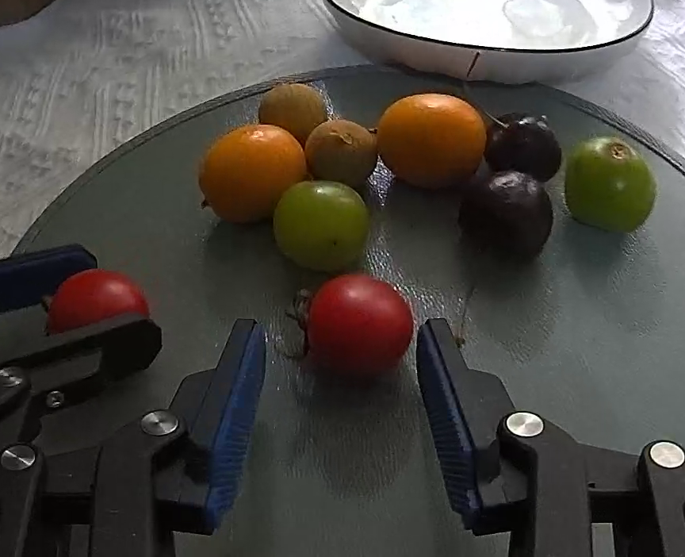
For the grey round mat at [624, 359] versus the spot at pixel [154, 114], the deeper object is the spot at pixel [154, 114].
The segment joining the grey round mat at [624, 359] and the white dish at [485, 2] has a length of 20.6 cm.
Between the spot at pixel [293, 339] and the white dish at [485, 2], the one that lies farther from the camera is the white dish at [485, 2].
